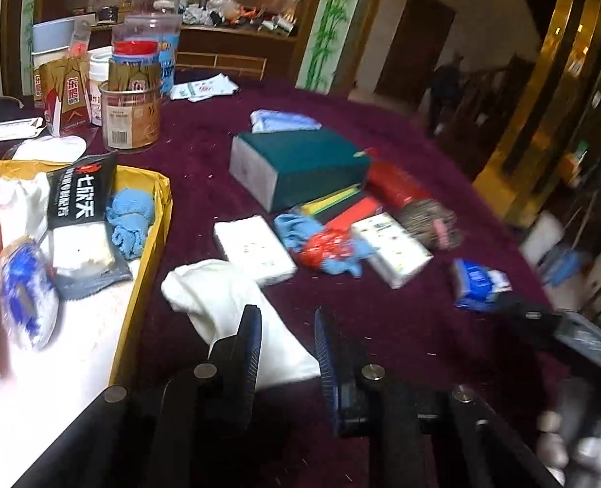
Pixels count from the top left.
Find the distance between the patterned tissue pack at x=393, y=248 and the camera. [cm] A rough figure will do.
Approximately 28 cm.
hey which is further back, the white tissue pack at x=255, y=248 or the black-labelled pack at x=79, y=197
The white tissue pack.
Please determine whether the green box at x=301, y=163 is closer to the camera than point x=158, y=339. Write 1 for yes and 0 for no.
0
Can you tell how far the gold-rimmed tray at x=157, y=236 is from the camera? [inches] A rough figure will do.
Approximately 7 in.
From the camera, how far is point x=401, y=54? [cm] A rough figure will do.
Approximately 376 cm.
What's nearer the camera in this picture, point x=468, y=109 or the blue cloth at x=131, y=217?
The blue cloth at x=131, y=217.
